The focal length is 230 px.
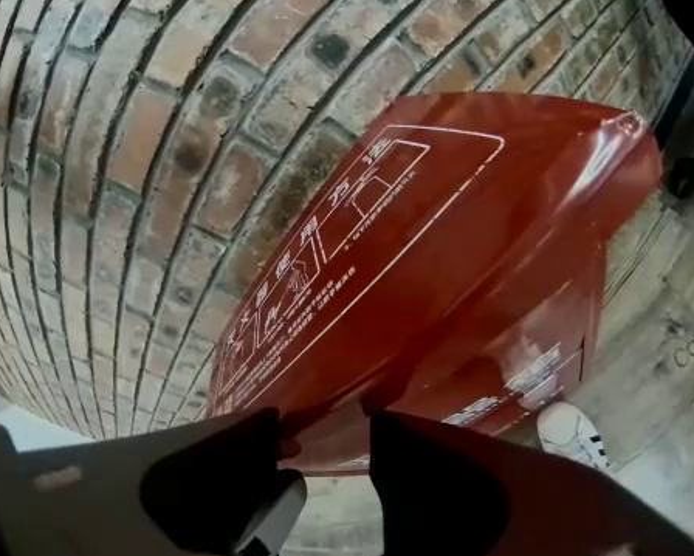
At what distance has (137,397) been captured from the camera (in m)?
0.415

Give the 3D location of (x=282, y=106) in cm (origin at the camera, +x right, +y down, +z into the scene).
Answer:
(-5.9, -17.1, 20.0)

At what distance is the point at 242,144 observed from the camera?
0.211 m

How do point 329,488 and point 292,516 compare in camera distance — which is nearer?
point 292,516

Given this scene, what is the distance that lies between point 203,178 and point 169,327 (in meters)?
0.257

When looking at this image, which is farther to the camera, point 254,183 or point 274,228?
point 274,228

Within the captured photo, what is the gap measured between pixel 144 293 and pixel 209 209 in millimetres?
176

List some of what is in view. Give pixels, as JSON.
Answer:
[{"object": "lid", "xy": [451, 222]}]

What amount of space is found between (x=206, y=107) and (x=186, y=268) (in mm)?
197

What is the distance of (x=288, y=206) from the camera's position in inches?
10.30

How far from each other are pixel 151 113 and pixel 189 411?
2.168 feet

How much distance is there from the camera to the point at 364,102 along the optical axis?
21.4 cm

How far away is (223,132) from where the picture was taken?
19.9cm

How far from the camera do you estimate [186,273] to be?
10.85 inches

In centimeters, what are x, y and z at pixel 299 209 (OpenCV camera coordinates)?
(-5.4, -8.1, 26.7)

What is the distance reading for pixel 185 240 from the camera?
25.1 centimetres

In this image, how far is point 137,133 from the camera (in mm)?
170

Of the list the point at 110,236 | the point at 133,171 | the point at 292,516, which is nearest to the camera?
the point at 292,516
